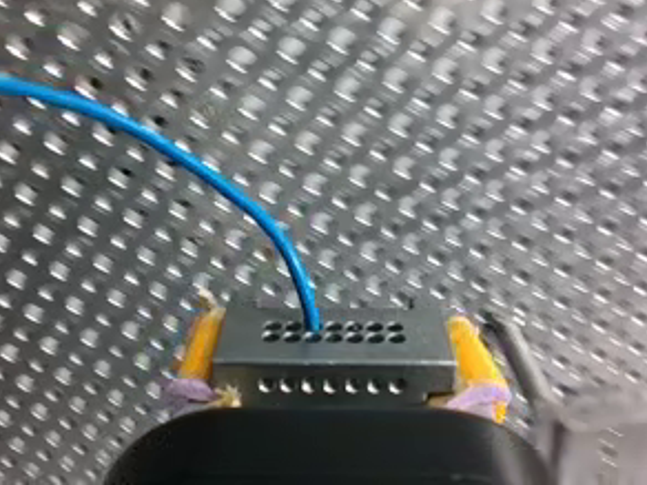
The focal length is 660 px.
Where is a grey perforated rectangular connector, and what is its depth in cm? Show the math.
Position in the image: (377, 362)
Edges: (216, 355), (453, 358)
Size in the image = sqrt((453 - 216)^2 + (358 - 355)^2) = 237 px
Physical size ≈ 4.0 cm
Depth = focal length * physical size / size in the image = 660 * 4.0 / 237 = 11.1 cm
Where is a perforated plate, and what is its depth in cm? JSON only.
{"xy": [501, 120], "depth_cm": 28.4}
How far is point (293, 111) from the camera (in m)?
0.275
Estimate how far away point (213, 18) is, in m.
0.254
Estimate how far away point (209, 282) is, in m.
0.314
